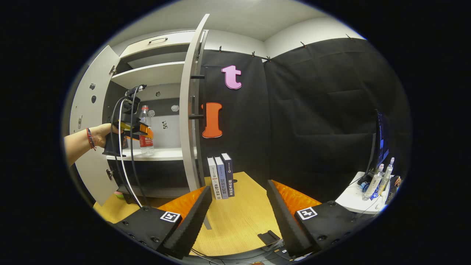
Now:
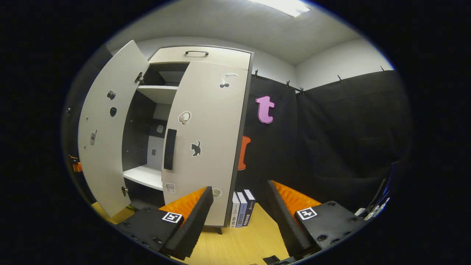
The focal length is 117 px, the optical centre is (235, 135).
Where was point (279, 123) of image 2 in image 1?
[248, 87]
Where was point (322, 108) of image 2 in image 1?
[290, 69]
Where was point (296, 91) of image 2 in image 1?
[263, 59]
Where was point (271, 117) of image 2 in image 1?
[239, 83]
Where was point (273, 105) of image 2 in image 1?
[239, 72]
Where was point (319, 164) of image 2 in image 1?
[298, 122]
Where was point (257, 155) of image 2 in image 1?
[231, 122]
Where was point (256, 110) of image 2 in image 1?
[223, 78]
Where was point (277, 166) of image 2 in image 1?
[254, 131]
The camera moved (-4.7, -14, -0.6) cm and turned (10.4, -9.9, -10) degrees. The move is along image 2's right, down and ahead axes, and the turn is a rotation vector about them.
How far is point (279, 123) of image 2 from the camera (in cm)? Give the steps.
Same point in image 1: (248, 87)
Lens distortion: too large to triangulate
Depth: about 109.1 cm
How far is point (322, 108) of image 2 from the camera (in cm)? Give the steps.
Same point in image 1: (290, 69)
Lens distortion: too large to triangulate
Depth: about 84.2 cm
